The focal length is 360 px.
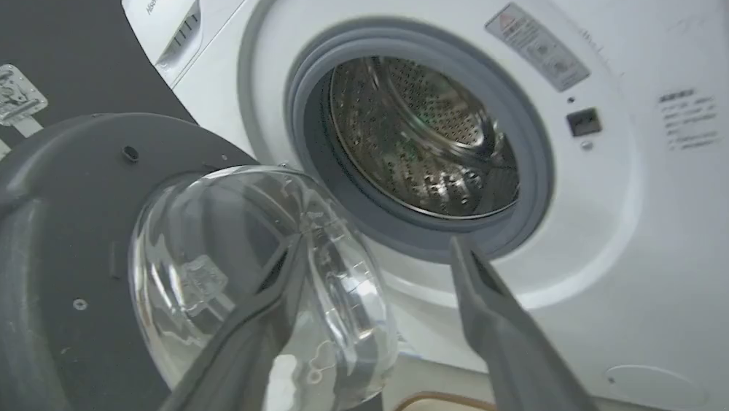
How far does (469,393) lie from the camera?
2.183 ft

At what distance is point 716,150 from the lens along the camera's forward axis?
0.234m

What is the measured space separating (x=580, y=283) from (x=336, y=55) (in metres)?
0.358

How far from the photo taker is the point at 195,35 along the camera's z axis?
43.6 cm

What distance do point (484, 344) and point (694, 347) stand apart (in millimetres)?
443

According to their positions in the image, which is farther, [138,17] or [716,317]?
[138,17]

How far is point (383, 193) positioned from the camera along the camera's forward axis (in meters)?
0.602

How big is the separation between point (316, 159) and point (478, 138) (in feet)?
1.360

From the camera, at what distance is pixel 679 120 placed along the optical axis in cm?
23.5

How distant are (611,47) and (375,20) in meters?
0.188

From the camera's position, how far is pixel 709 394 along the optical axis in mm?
392

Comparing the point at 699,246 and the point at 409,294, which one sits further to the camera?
the point at 409,294

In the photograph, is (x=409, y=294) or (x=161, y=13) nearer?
(x=161, y=13)

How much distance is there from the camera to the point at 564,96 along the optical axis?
28.4cm

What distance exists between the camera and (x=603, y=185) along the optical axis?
0.313 metres

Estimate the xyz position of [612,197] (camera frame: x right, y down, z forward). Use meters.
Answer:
(0.223, -0.008, 0.315)

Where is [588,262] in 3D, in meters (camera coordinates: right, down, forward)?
(0.240, 0.060, 0.373)
